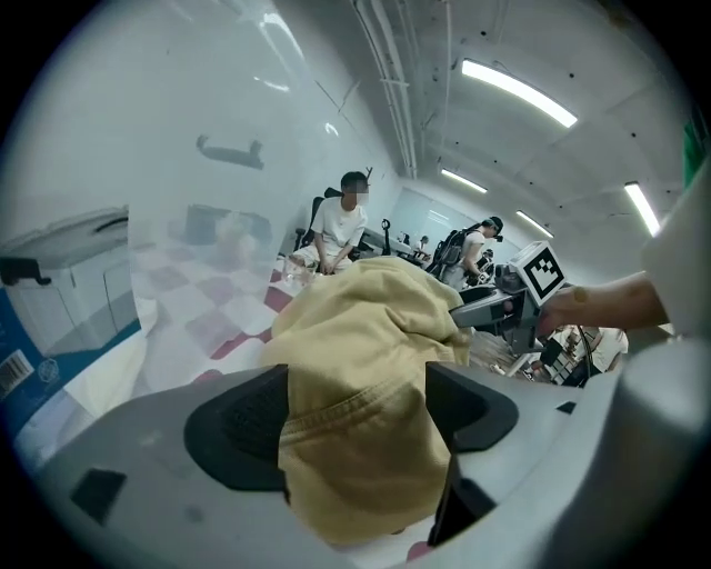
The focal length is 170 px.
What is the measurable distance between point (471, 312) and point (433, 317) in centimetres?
9.9

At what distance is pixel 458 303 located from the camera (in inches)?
8.98

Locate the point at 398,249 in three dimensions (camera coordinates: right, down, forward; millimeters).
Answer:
(837, -736, 3483)

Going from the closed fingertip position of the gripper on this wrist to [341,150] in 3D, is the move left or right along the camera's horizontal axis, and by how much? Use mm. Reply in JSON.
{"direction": "left", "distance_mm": 257}

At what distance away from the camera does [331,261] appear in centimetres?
146.0

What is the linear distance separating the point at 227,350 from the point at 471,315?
0.337 meters

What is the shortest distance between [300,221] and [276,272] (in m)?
2.087

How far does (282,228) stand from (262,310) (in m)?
0.150

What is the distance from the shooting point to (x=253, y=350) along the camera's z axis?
0.653 ft

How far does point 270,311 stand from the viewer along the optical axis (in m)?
0.280

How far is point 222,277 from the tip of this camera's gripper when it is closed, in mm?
157

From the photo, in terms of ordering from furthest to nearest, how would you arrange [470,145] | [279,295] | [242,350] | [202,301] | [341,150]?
[470,145] > [341,150] > [279,295] > [242,350] > [202,301]

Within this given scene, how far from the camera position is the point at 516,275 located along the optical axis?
19.8 centimetres

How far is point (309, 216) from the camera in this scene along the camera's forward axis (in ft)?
7.542

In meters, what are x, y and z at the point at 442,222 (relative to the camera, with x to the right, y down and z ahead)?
(2.516, -1.842, 4.588)

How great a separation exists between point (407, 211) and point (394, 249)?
2147mm

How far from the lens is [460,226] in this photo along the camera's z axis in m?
4.439

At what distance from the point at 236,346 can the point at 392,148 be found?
458.4 cm

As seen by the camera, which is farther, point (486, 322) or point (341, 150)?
point (341, 150)

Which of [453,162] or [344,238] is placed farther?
[453,162]

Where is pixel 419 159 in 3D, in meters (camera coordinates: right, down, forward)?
(1.767, -3.649, 4.105)

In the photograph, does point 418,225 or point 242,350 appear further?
point 418,225

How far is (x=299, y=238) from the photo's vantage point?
1.570m

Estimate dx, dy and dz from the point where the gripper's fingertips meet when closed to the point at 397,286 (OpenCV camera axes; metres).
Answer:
(0.030, -0.051, 0.056)

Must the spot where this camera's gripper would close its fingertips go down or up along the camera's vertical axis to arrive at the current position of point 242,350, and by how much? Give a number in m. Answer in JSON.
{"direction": "down", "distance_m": 0.036}

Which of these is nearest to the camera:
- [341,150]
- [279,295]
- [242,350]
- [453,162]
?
[242,350]

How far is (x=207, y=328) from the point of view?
13.9cm
